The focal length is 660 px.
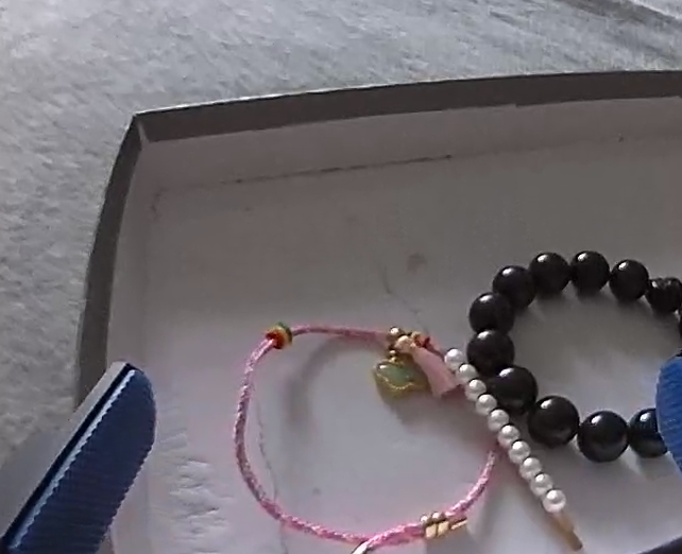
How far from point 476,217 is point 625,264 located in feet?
0.202

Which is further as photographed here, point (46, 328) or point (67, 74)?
point (67, 74)

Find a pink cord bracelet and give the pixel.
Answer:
(303, 442)

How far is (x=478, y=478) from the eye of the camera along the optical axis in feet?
0.557

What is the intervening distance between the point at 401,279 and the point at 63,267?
12.4 cm

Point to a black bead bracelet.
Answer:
(579,277)

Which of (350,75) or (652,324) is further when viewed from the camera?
(350,75)

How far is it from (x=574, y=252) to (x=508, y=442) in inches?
3.72

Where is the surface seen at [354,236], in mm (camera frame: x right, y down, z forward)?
(5, -15, 240)

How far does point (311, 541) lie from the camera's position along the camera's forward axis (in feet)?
0.515

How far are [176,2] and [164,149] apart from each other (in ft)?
0.647

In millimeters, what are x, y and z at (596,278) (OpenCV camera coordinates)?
(87, 2, 213)

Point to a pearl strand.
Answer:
(515,447)

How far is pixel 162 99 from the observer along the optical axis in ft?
1.008

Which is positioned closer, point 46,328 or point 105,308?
point 105,308

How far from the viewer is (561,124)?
272 mm

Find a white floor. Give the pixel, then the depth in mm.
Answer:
[303,229], 242 mm

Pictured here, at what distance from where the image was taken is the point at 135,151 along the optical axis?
0.231m

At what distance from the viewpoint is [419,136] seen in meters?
0.263

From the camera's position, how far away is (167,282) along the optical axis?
0.221 metres

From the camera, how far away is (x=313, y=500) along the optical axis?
0.166 metres
